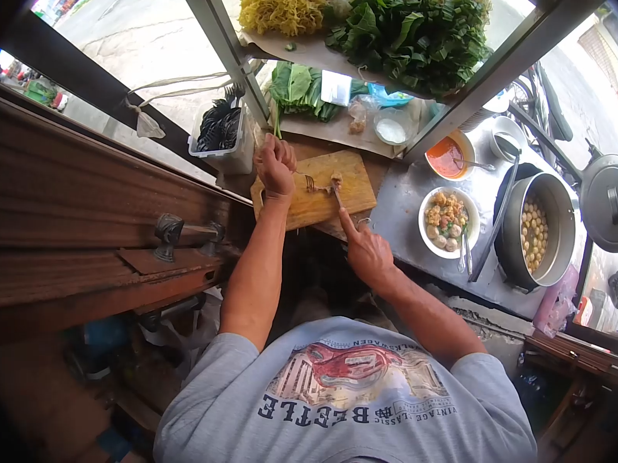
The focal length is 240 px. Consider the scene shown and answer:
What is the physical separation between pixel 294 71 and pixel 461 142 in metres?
0.450

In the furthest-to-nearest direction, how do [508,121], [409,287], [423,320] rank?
1. [508,121]
2. [409,287]
3. [423,320]

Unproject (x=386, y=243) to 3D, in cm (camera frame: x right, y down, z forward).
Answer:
(15.4, 2.5, 45.3)

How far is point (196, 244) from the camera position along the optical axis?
40.3 centimetres

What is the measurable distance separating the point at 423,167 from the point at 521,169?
12.11 inches

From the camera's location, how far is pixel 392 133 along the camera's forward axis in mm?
503

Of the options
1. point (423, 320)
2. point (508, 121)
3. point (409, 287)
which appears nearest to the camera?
point (423, 320)

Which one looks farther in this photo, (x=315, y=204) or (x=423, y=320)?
(x=315, y=204)

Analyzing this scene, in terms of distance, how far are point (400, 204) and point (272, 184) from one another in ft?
1.083

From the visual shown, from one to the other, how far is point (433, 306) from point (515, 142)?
1.708ft

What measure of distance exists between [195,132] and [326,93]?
304mm

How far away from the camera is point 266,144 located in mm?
361

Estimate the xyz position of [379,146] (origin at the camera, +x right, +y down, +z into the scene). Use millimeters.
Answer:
(168, -205, 531)

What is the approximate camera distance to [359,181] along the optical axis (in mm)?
541

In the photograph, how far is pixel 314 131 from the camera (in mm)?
536

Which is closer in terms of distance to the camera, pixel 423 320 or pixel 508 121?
pixel 423 320

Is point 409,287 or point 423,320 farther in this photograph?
point 409,287

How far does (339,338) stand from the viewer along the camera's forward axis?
1.354 feet

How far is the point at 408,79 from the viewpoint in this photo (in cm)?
25.0

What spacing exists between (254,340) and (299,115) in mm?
500

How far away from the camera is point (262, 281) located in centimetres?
37.7

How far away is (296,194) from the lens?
21.35 inches

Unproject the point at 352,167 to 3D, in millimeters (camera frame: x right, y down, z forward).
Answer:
(102, -152, 542)
